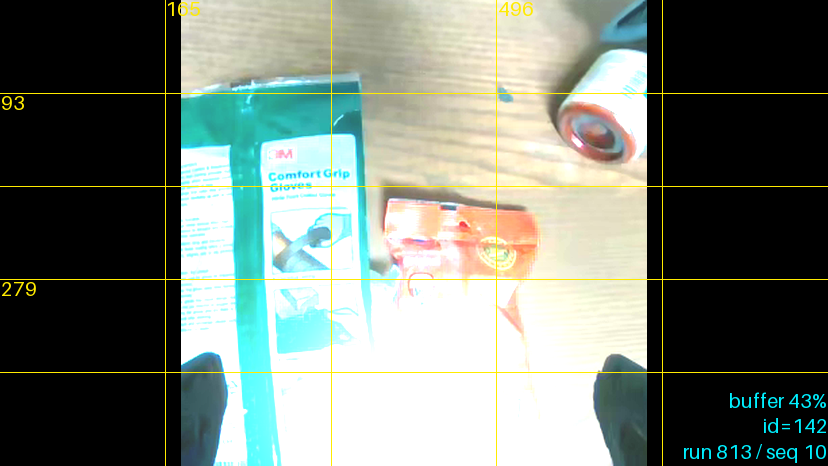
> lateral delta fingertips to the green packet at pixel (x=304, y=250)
6.4 centimeters to the left
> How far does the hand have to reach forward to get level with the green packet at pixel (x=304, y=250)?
16.4 centimeters
